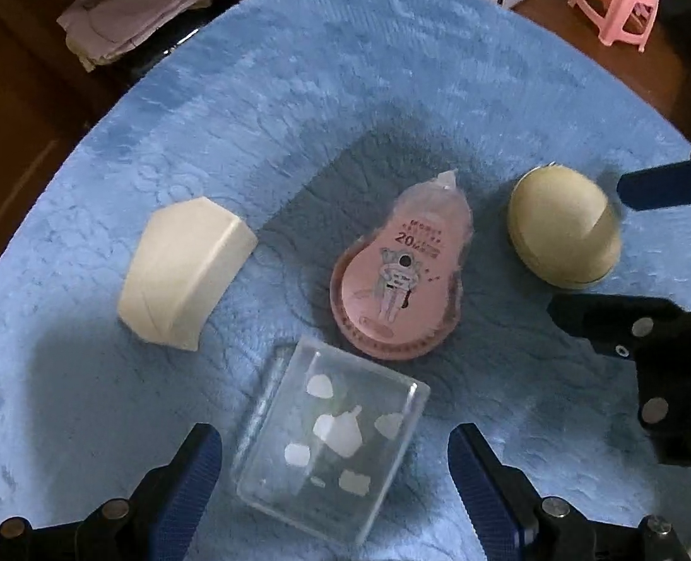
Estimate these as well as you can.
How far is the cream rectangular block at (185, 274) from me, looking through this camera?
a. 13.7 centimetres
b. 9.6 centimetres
a
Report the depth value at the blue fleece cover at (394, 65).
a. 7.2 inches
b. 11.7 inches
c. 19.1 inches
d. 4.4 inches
a
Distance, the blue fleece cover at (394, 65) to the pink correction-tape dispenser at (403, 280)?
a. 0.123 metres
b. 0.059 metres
a
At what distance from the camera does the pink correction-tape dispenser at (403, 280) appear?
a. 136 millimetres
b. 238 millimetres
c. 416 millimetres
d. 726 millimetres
a
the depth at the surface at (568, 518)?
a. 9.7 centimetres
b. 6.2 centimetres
b
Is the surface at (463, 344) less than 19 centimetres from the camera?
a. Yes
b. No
a
